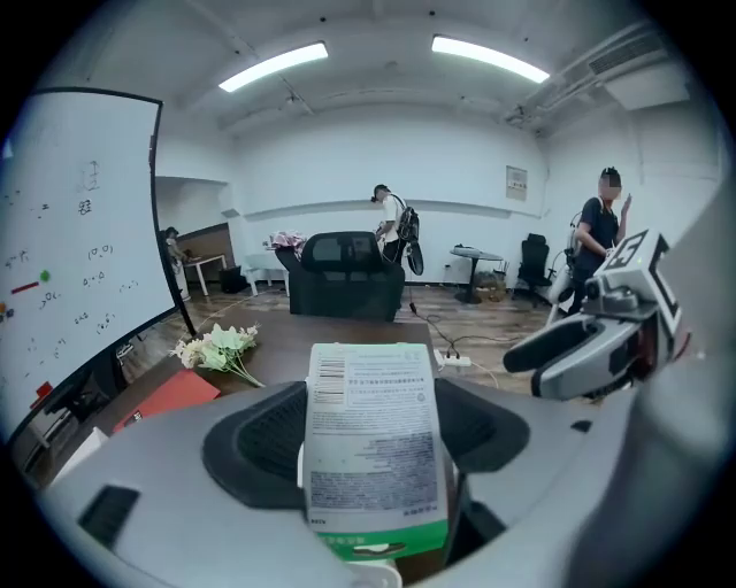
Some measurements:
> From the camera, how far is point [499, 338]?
roughly 63.2 inches
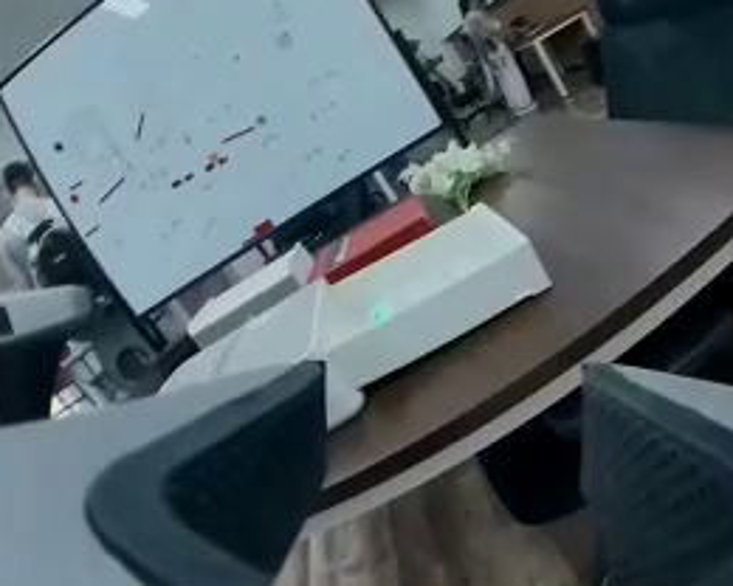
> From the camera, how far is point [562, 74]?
roughly 154.6 inches
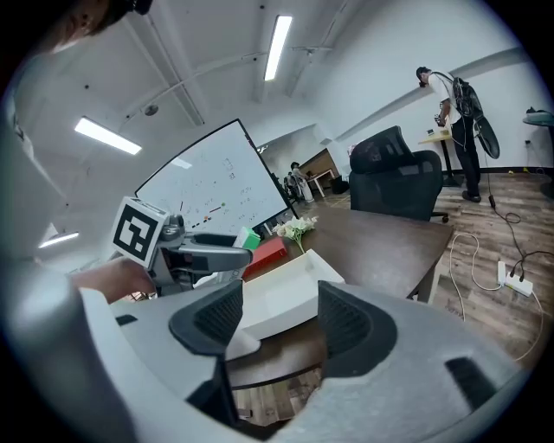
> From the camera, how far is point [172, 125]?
roughly 91.1 inches
